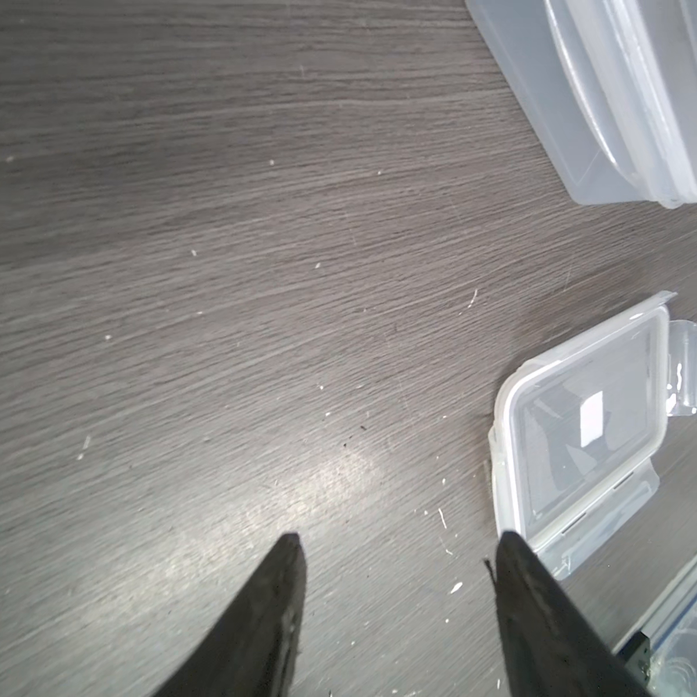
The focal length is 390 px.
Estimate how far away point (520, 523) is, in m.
0.28
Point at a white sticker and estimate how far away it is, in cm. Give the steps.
Location: (586, 416)
Endpoints: (591, 395), (591, 441)
Size in the image = 441 - 395 = 46 px
True size ≈ 3.8 cm
Distance from the camera = focal length · true size / size in the image = 390 · 3.8 / 46 = 32.2 cm
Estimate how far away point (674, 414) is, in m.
0.38
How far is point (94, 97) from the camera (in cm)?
14.0
